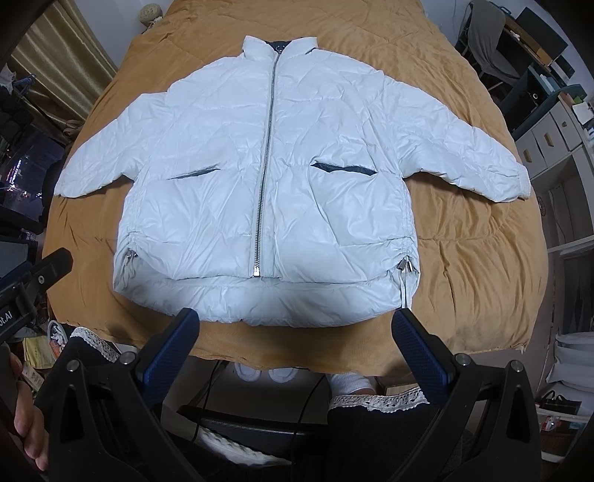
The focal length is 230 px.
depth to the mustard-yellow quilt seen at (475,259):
33.9 centimetres
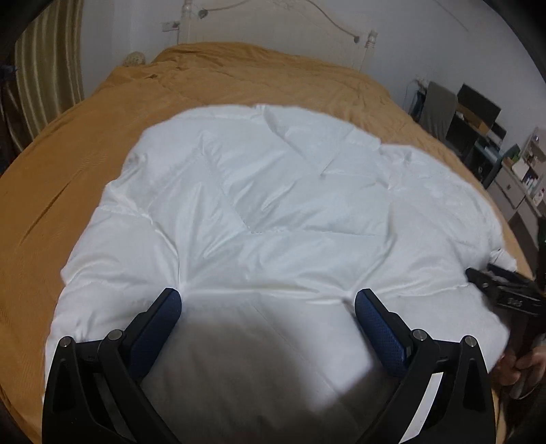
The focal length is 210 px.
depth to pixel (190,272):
11.8 centimetres
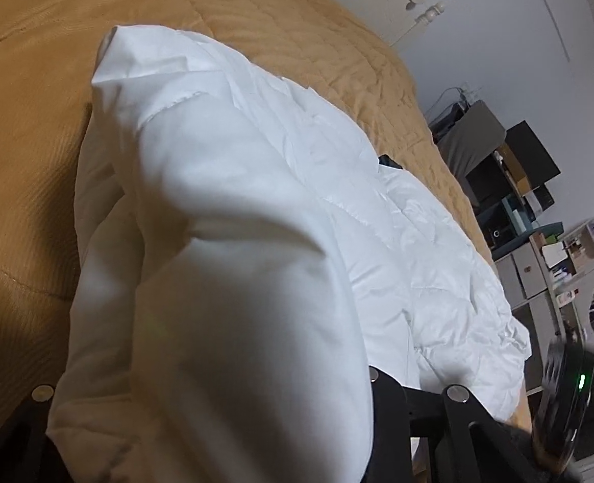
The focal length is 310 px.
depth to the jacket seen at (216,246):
6.4 centimetres
